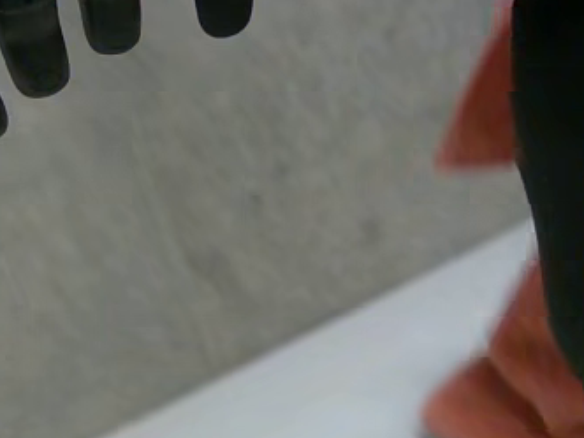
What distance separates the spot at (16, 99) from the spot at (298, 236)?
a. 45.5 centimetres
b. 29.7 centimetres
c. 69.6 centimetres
b
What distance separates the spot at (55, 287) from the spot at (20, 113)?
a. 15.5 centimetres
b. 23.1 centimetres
a
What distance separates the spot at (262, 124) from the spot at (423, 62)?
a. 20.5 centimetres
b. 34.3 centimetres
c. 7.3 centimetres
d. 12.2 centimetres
a
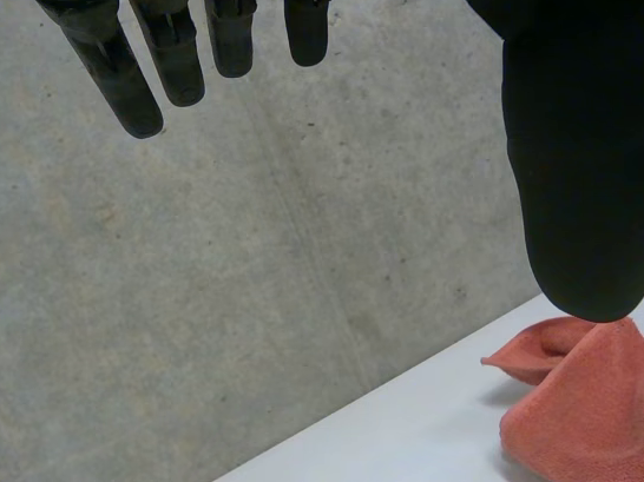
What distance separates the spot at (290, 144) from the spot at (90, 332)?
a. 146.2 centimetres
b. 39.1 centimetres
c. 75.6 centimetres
b
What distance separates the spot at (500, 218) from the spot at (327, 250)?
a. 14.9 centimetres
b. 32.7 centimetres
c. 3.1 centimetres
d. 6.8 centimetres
b
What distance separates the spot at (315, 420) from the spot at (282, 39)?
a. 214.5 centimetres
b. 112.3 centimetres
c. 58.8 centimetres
c
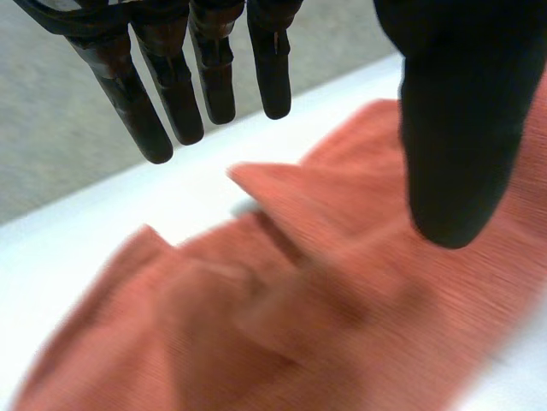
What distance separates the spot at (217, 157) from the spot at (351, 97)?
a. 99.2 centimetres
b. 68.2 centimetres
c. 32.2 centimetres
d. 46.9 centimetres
c
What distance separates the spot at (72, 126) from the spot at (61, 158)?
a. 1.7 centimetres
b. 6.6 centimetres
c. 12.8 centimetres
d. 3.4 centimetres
b
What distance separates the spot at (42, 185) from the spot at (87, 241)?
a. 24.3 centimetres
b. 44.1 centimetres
a
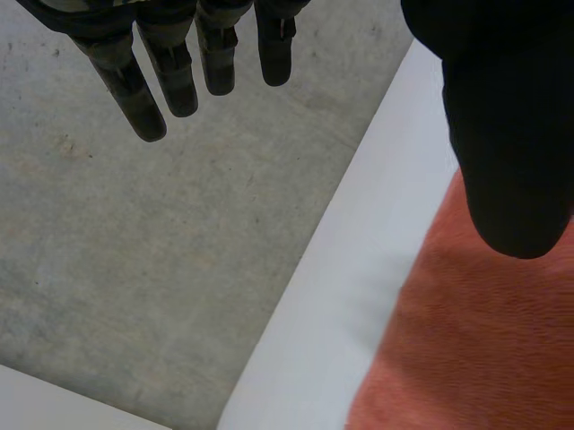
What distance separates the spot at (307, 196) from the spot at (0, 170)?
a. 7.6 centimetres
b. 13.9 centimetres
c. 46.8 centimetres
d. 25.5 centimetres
c
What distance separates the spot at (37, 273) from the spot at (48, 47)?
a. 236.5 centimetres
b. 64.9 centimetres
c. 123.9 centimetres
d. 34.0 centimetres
d
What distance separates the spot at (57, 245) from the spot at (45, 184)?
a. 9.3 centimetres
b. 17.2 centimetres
a
